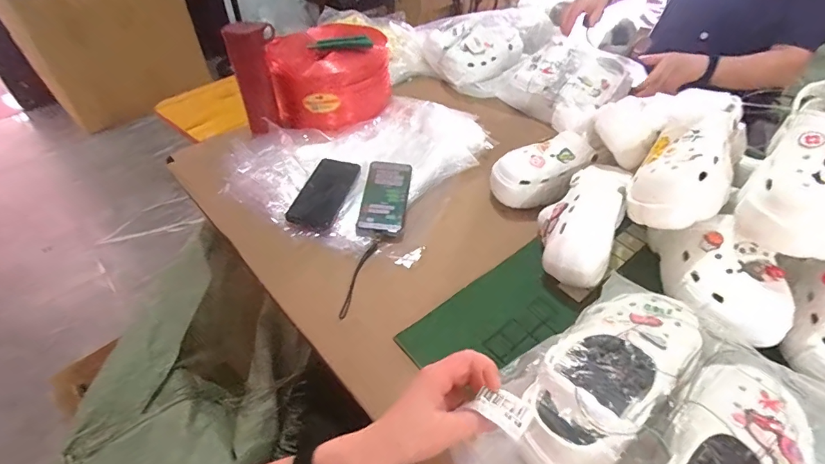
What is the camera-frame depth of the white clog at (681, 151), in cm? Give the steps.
Edge pixels: (728, 93), (659, 229)
Real size across the line of sight: about 20.7 cm
Size in the image = sqrt((728 - 659)^2 + (229 - 93)^2) = 153 px
Focal length: about 430 px
Depth = focal length * real size / size in the image = 430 * 20.7 / 153 = 58.2 cm
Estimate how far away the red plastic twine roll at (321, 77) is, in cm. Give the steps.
Edge pixels: (270, 77), (390, 78)
Real size across the line of sight: about 24.6 cm
Size in the image = sqrt((390 - 270)^2 + (78 - 77)^2) = 120 px
Depth = focal length * real size / size in the image = 430 * 24.6 / 120 = 88.2 cm
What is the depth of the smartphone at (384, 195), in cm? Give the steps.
Edge pixels: (391, 162), (377, 235)
Real size across the line of sight: about 12.3 cm
Size in the image = sqrt((391 - 377)^2 + (235 - 162)^2) = 74 px
Depth = focal length * real size / size in the image = 430 * 12.3 / 74 = 71.5 cm
